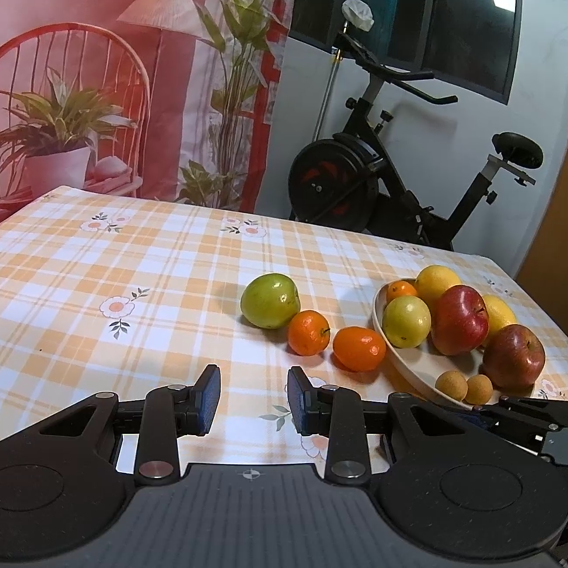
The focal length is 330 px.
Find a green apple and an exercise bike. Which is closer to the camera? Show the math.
Green apple: pixel (269, 302), depth ≈ 25.2 cm
Exercise bike: pixel (335, 178), depth ≈ 131.9 cm
Depths: 25.2 < 131.9
Closer to the camera: green apple
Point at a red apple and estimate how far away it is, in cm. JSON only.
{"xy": [461, 320], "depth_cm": 24.0}
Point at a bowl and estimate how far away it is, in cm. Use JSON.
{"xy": [422, 363], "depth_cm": 25.9}
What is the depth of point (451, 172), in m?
1.174
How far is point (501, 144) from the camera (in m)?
0.746
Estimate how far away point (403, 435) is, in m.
0.068
